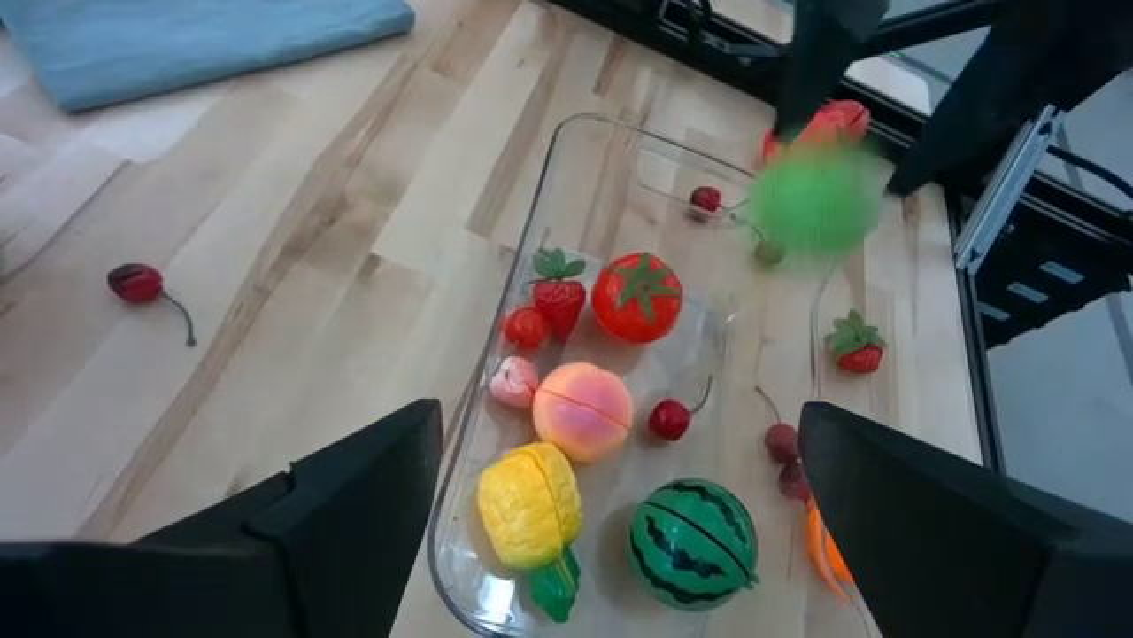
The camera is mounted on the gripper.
What's the minimum gripper opening that fits around the yellow fruit?
Answer: roughly 4.7 cm
Could you figure out which of the striped melon and the tomato is farther away?
Answer: I think the tomato.
Work out how far the yellow fruit is from the camera's viewpoint.
Answer: Maybe 25.9 cm.
